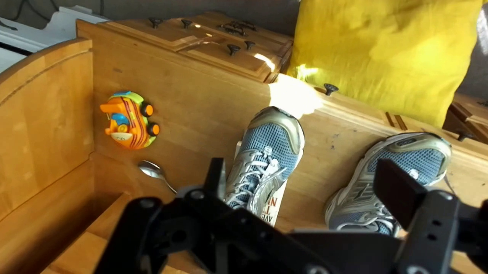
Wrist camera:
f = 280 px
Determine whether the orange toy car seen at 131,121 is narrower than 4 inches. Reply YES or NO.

YES

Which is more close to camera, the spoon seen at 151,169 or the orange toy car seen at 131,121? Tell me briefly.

Looks like the orange toy car.

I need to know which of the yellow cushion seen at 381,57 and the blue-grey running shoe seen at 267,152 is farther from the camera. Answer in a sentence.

The yellow cushion is further away.

